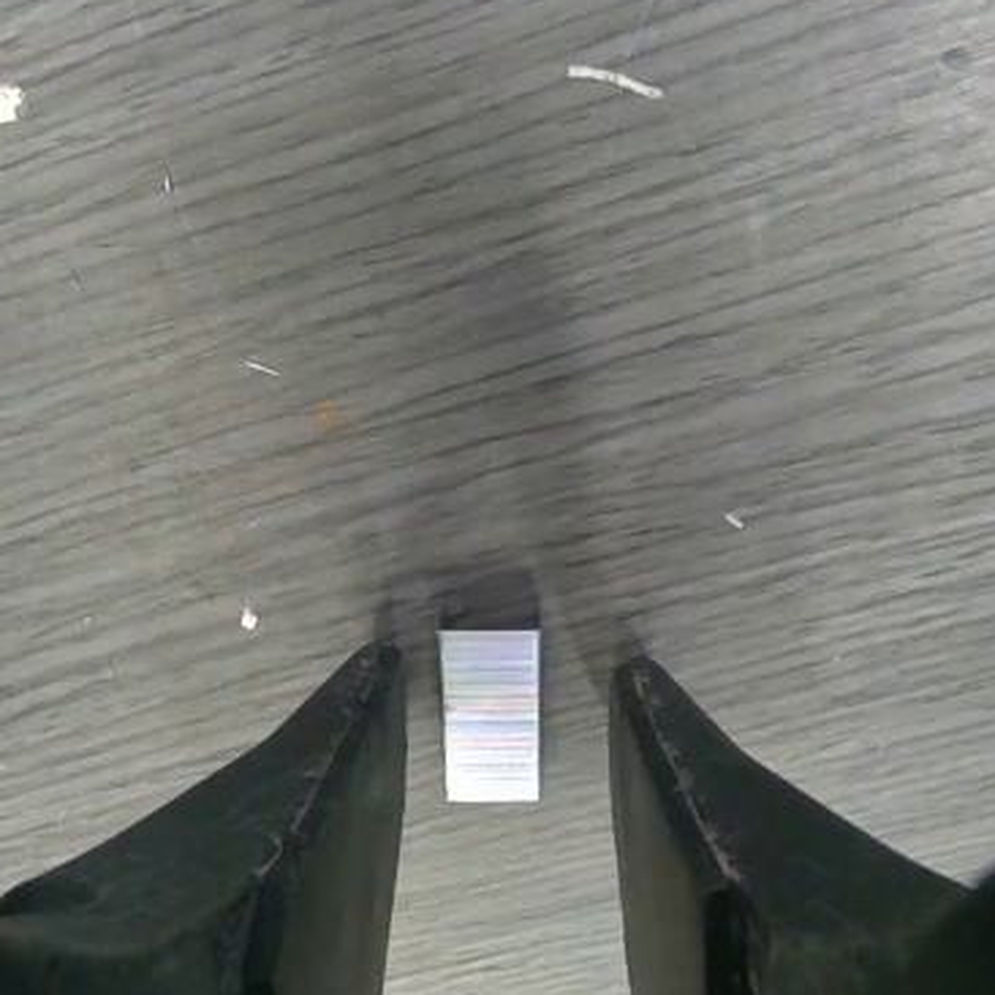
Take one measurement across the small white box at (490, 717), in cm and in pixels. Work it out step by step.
Actual size ≈ 1.2 cm
Endpoints: (444, 717), (539, 717)
Apparent size = 539 − 444 = 95 px
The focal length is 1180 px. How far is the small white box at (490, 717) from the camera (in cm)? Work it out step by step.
Depth = focal length × actual size ÷ apparent size = 1180 × 1.2 ÷ 95 = 14.9 cm
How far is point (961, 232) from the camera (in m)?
0.124
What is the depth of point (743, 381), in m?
0.132
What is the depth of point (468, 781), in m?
0.155
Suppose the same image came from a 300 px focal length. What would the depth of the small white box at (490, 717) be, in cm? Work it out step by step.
Depth = focal length × actual size ÷ apparent size = 300 × 1.2 ÷ 95 = 3.8 cm
